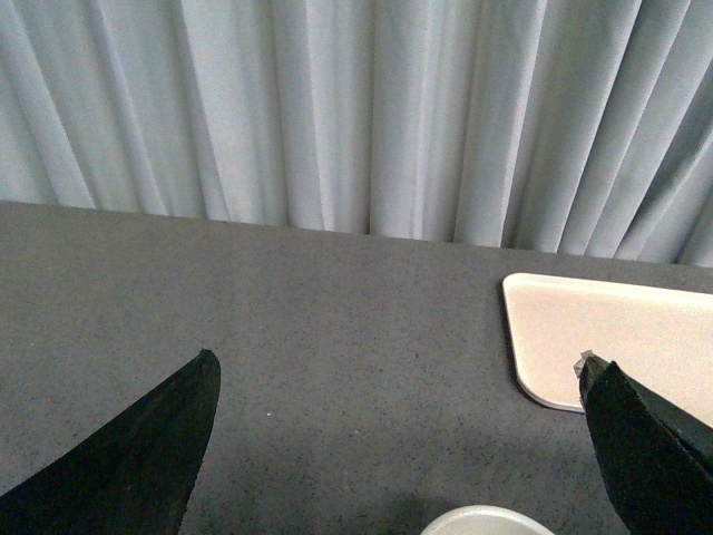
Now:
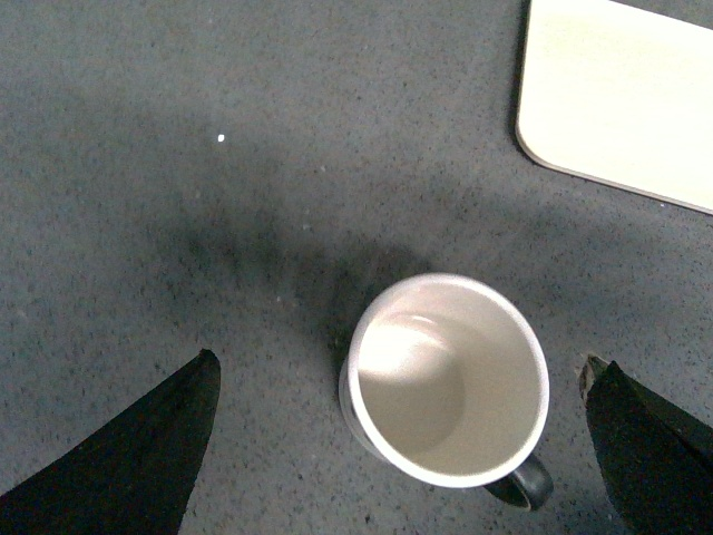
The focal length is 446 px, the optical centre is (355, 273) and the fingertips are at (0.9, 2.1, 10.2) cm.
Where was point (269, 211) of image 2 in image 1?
[312, 475]
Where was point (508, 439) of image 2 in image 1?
out of view
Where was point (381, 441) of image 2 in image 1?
out of view
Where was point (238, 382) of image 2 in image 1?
out of view
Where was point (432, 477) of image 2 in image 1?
out of view
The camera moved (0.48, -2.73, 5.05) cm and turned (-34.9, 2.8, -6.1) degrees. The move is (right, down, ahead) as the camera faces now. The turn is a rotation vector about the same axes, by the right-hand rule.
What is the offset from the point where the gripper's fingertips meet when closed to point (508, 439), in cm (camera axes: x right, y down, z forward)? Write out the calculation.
Same point in image 1: out of view, so can't triangulate
Depth by eye ≈ 20.1 cm
Right of the camera = (x − centre x) × depth ÷ focal length = (508 − 355) × 20.1 ÷ 446 = 6.9 cm
Down from the camera = (y − centre y) × depth ÷ focal length = (439 − 273) × 20.1 ÷ 446 = 7.5 cm
Offset = (right, down, depth) − fingertips = (6.9, 7.5, 20.1) − (0.9, 2.1, 10.2) = (6.0, 5.4, 9.9) cm
Between the fingers? no
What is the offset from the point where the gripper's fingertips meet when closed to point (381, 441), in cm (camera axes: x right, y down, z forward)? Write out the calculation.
Same point in image 1: out of view, so can't triangulate
Depth by eye ≈ 17.4 cm
Right of the camera = (x − centre x) × depth ÷ focal length = (381 − 355) × 17.4 ÷ 446 = 1.0 cm
Down from the camera = (y − centre y) × depth ÷ focal length = (441 − 273) × 17.4 ÷ 446 = 6.6 cm
Offset = (right, down, depth) − fingertips = (1.0, 6.6, 17.4) − (0.9, 2.1, 10.2) = (0.1, 4.5, 7.2) cm
Between the fingers? no
